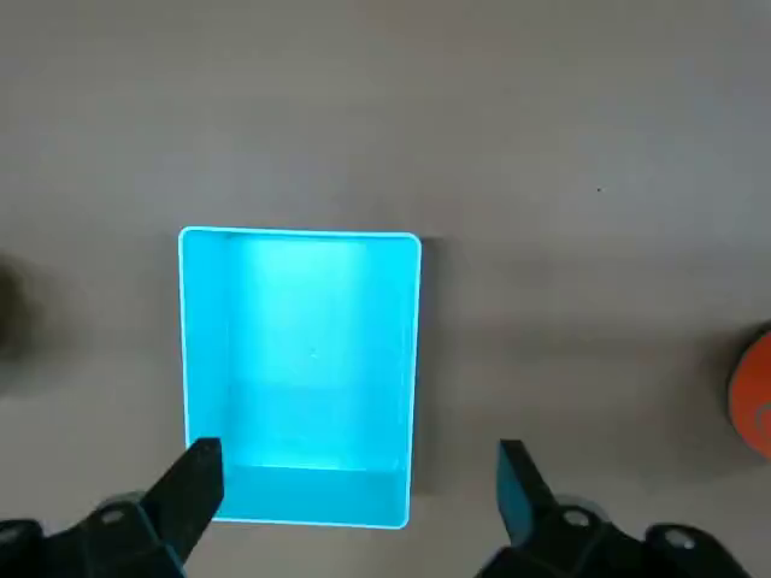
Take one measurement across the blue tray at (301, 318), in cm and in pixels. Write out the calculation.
Actual size ~ 33.2 cm
Opposite edges: (289, 523), (300, 231)
Size in the image = sqrt((300 - 289)**2 + (523 - 231)**2) = 292 px
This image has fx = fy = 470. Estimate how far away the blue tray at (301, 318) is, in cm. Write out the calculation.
Distance from the camera = focal length * actual size / size in the image = 470 * 33.2 / 292 = 53.4 cm
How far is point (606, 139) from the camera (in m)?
0.539
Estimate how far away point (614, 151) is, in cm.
54.1
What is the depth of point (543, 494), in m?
0.108
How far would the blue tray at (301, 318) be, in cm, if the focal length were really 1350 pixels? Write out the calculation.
Distance from the camera = focal length * actual size / size in the image = 1350 * 33.2 / 292 = 153.5 cm
